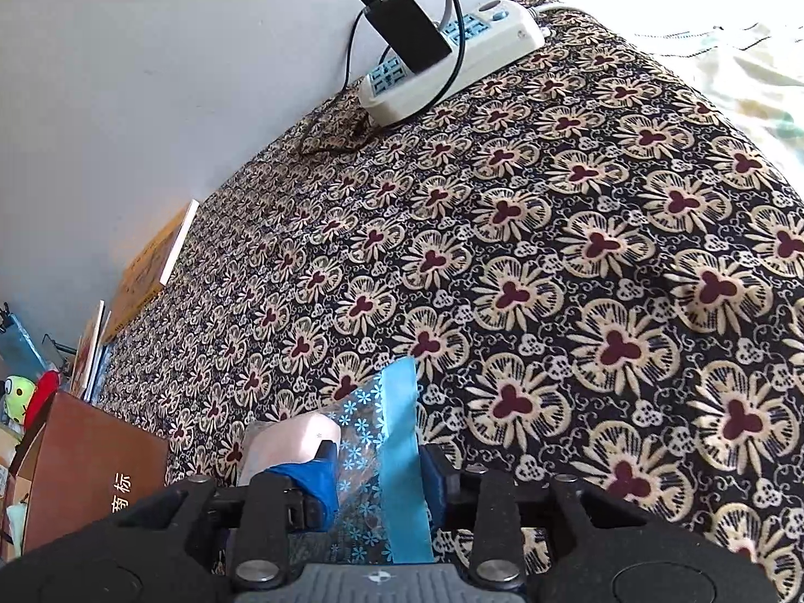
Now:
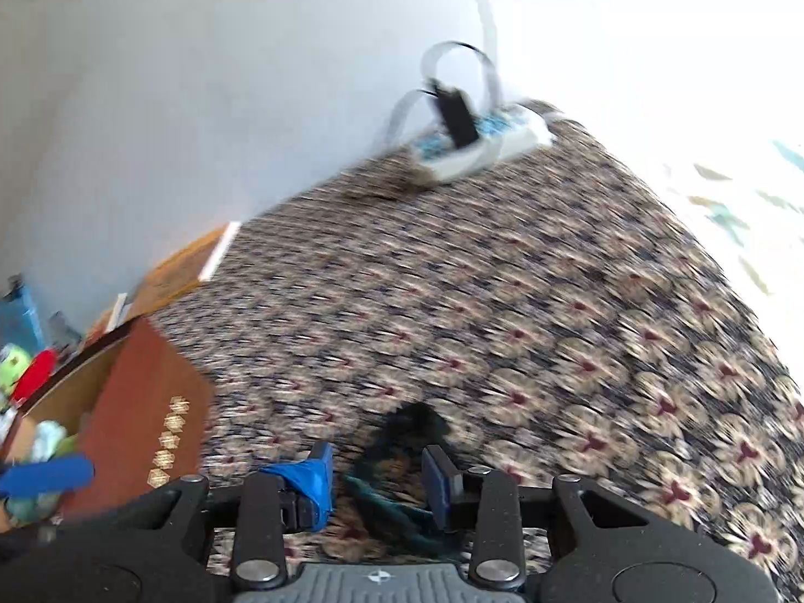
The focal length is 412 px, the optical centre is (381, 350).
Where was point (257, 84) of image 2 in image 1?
[173, 47]
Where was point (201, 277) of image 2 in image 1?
[162, 278]
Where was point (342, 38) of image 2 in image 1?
out of view
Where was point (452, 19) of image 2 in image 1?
out of view
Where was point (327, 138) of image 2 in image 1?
[270, 86]
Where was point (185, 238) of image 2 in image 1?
[149, 230]
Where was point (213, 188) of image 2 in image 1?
[160, 171]
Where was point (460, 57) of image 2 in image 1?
out of view
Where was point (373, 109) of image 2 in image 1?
[317, 39]
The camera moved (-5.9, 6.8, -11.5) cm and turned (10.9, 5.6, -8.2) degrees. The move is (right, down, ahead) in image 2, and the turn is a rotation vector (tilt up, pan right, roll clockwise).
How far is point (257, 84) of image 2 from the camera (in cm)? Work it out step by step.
In image 1: (173, 47)
Lens distortion: too large to triangulate
Depth by eye ~ 53.9 cm
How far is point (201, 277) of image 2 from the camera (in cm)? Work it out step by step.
In image 1: (162, 278)
Lens distortion: too large to triangulate
Depth by eye ~ 60.9 cm
